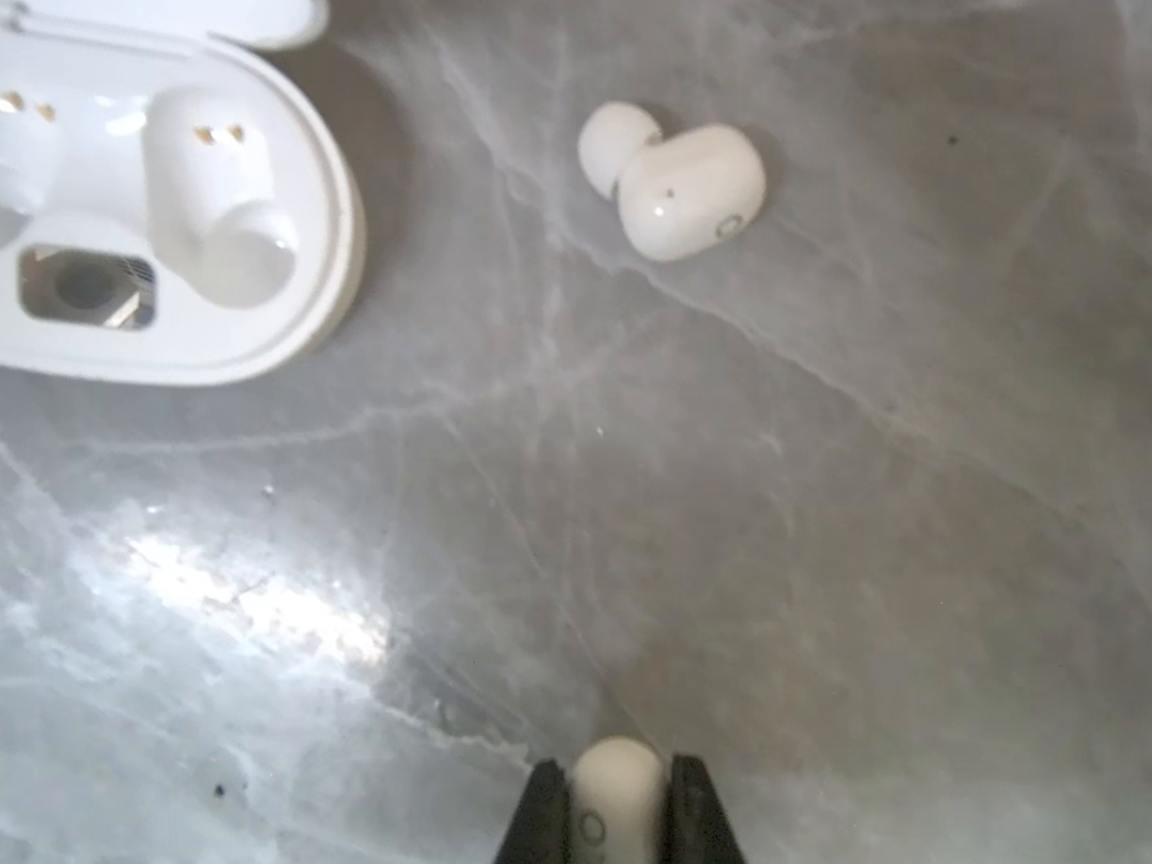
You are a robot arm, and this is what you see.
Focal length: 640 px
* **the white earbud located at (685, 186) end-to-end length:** 2.6 cm.
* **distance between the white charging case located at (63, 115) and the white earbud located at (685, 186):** 7.6 cm.
